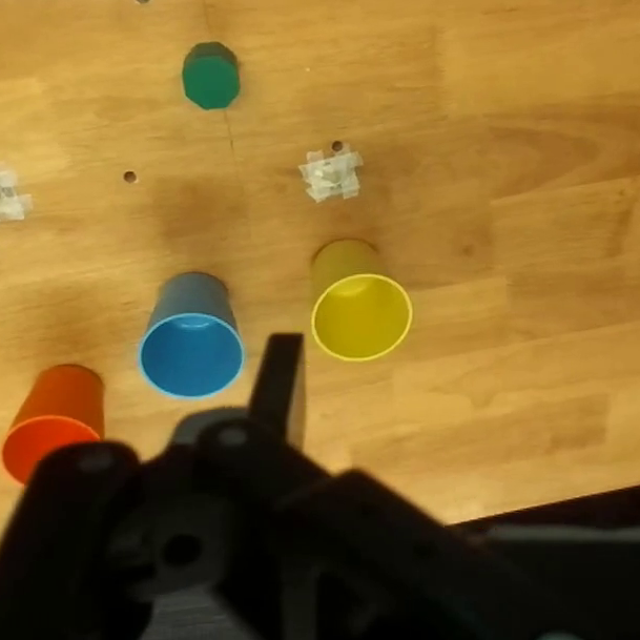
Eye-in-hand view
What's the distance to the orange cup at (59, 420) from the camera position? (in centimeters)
approximately 63.1 centimeters
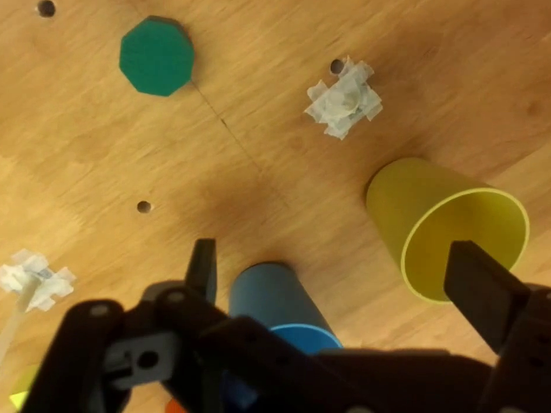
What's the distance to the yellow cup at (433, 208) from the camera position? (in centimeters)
approximately 23.3 centimeters
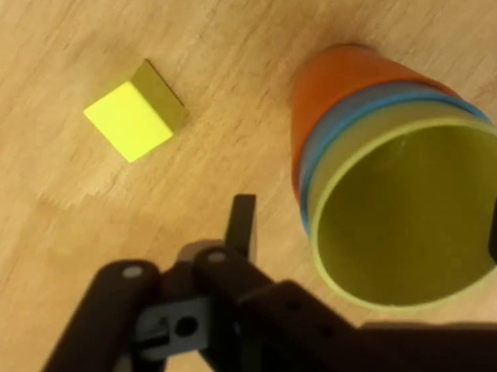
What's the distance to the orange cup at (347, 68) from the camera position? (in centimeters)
approximately 21.4 centimeters
